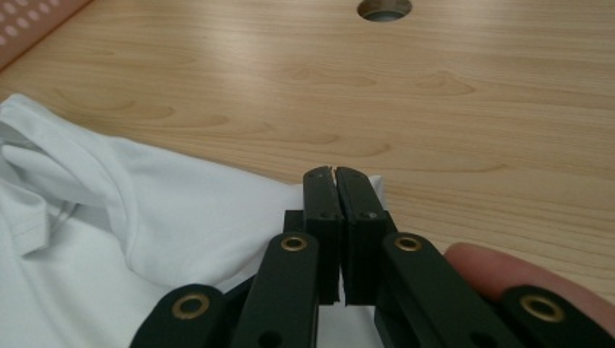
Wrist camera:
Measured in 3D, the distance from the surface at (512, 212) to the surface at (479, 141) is 0.048m.
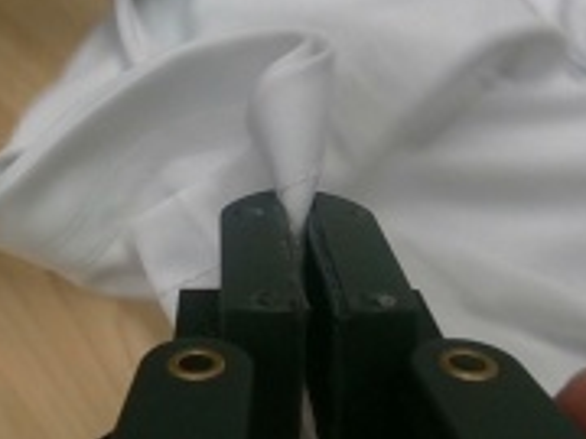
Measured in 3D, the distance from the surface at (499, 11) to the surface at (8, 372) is 0.121m.
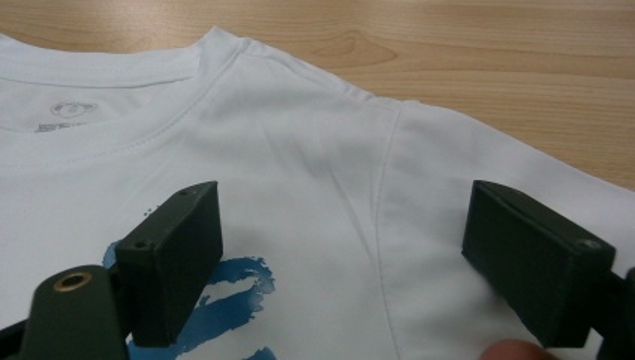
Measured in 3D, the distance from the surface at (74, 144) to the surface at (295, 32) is 0.108m.
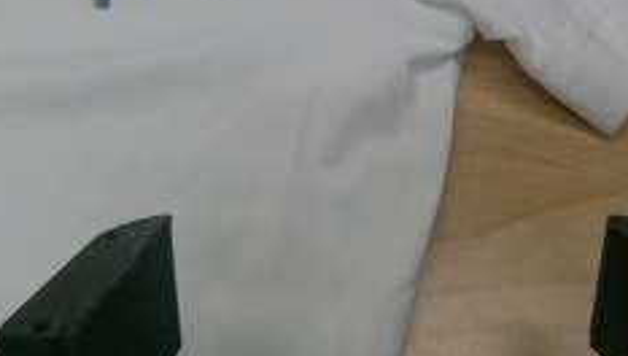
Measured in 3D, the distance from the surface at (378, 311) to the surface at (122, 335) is 0.056m.
